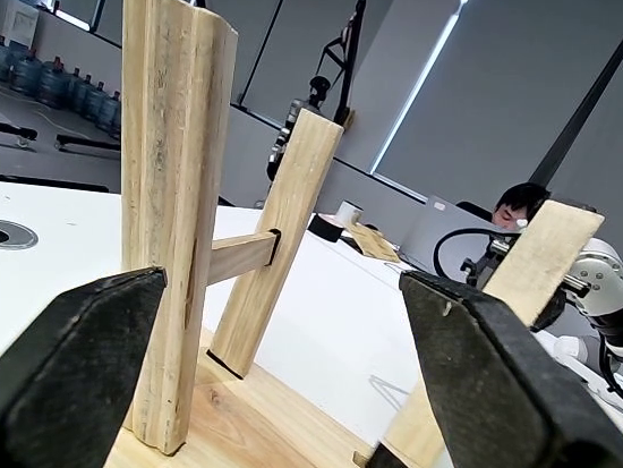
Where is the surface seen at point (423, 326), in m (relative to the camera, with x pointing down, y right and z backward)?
(0.023, 0.027, -0.086)

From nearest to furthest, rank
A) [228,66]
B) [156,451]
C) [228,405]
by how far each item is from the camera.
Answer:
1. [228,66]
2. [156,451]
3. [228,405]

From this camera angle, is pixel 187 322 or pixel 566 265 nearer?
pixel 187 322

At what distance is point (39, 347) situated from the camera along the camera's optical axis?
0.053 metres

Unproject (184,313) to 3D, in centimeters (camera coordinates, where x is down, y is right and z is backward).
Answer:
(3.9, -6.3, -16.6)

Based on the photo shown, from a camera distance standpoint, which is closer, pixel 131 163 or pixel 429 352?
pixel 429 352

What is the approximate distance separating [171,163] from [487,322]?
0.422ft

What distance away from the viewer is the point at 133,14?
12.6 cm

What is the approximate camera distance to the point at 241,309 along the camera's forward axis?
278mm

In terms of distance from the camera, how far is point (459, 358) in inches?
2.73

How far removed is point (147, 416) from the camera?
18.5 cm

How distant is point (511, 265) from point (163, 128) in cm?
24.2

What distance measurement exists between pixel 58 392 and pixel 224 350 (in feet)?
0.794

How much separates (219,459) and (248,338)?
91mm

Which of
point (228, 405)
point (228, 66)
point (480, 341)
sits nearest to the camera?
point (480, 341)

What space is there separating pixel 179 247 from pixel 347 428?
0.258 metres

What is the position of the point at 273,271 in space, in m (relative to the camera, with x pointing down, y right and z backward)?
(0.030, -0.031, -0.271)

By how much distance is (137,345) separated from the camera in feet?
0.258

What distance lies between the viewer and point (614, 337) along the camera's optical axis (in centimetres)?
35.3

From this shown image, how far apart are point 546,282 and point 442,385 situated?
0.685 feet

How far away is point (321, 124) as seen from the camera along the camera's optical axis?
25.1cm

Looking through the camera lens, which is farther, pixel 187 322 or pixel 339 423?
pixel 339 423

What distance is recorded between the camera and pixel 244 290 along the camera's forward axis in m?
0.277
